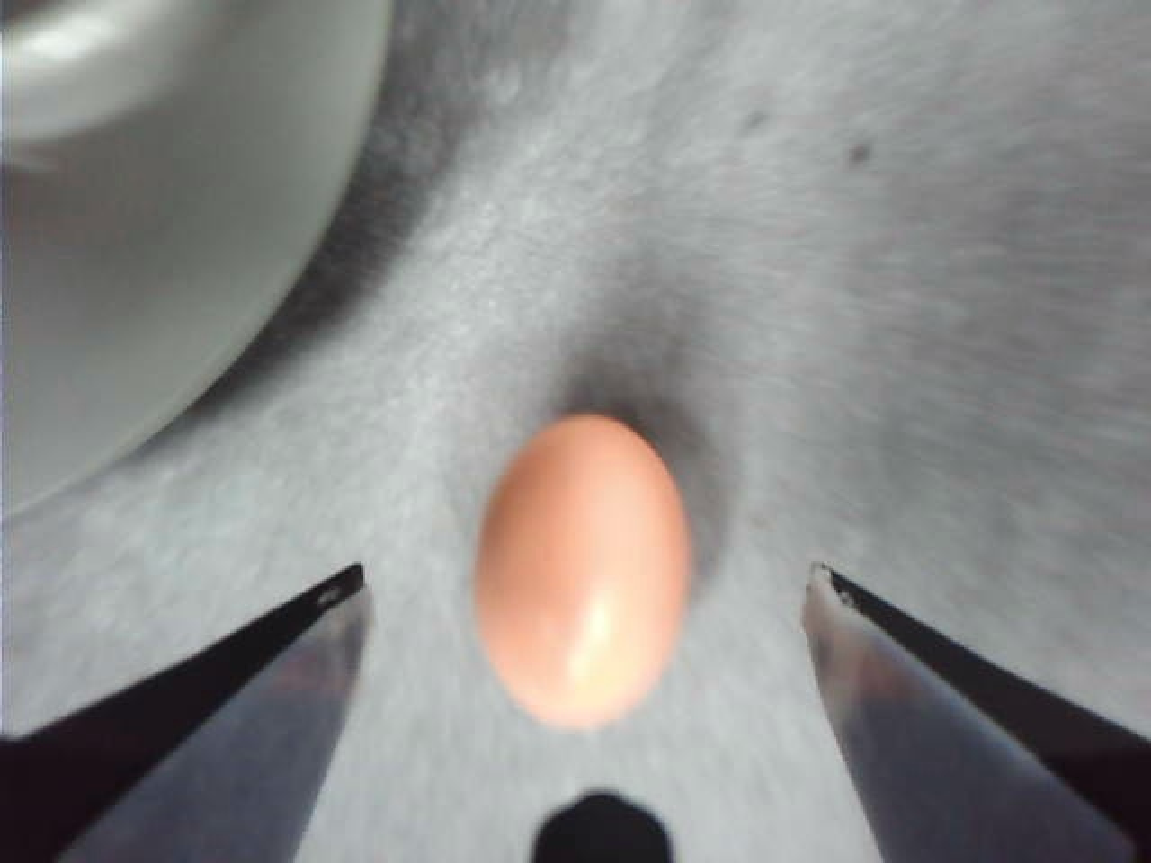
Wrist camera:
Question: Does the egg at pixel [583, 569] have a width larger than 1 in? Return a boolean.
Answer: True

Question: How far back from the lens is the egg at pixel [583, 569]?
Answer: Approximately 15.2 cm

